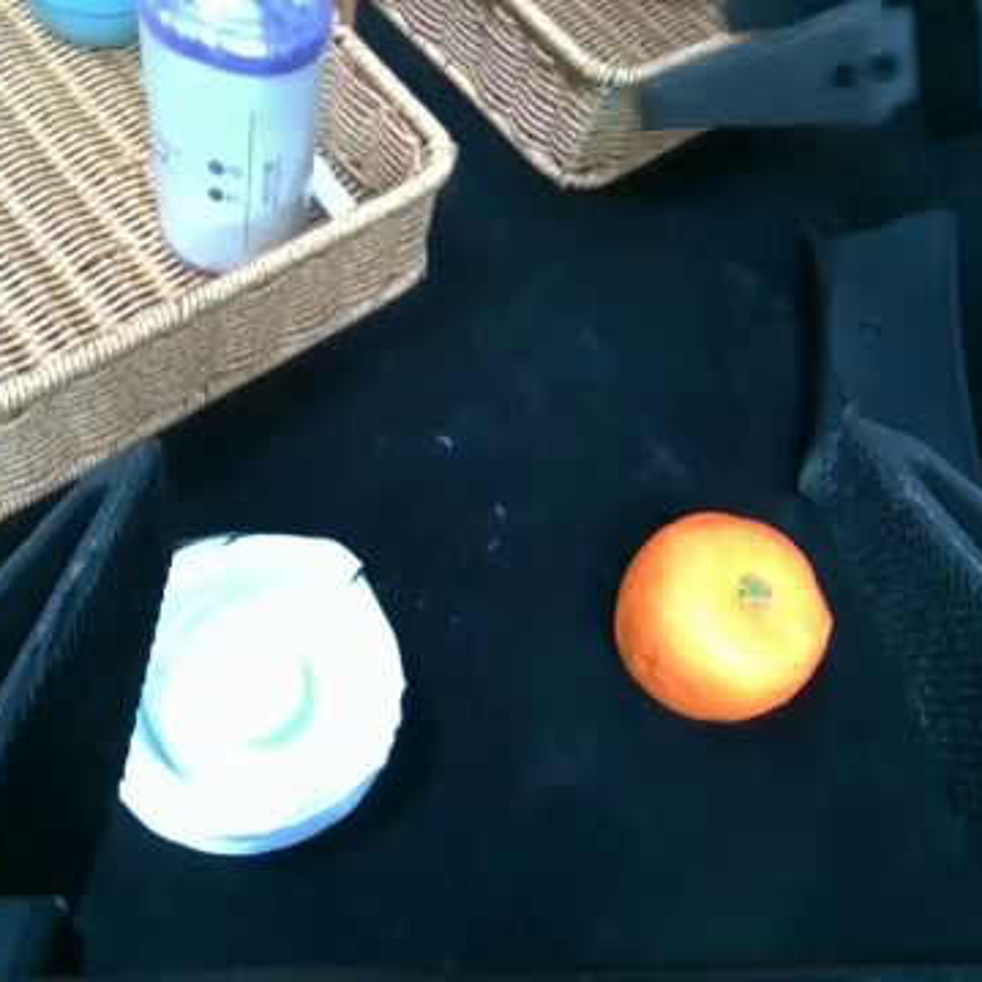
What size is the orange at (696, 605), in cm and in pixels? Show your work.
Actual size ≈ 7.2 cm
Opposite edges: (627, 571), (817, 666)
Apparent size = √((817 - 627)² + (666 - 571)²) = 212 px
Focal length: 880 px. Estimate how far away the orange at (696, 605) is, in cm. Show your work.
Distance from the camera = focal length · actual size / apparent size = 880 · 7.2 / 212 = 29.9 cm
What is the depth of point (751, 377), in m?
0.412
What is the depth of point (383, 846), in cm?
29.5
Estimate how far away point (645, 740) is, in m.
0.324
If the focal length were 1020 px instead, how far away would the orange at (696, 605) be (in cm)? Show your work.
Distance from the camera = focal length · actual size / apparent size = 1020 · 7.2 / 212 = 34.6 cm
